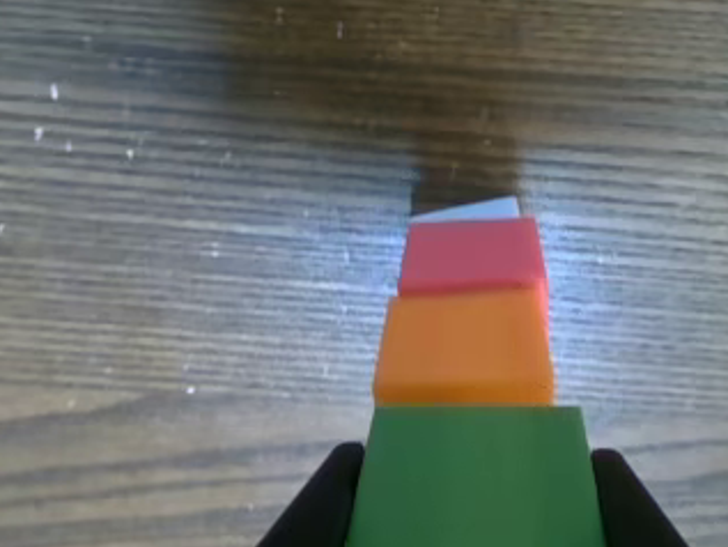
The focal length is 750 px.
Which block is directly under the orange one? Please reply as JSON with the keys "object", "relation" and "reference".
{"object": "red block", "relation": "under", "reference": "orange block"}
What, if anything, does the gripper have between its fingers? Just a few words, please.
A green block
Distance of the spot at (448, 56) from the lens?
Roughly 16.2 centimeters from the viewpoint.
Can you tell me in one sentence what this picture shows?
A dark gripper is at a stack of green, orange, red and pale blue blocks, seen from above on a wood-grained surface.
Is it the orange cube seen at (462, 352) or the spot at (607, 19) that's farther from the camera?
The spot at (607, 19) sits farther back.
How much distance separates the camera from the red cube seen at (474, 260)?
Roughly 13.7 centimeters from the viewpoint.
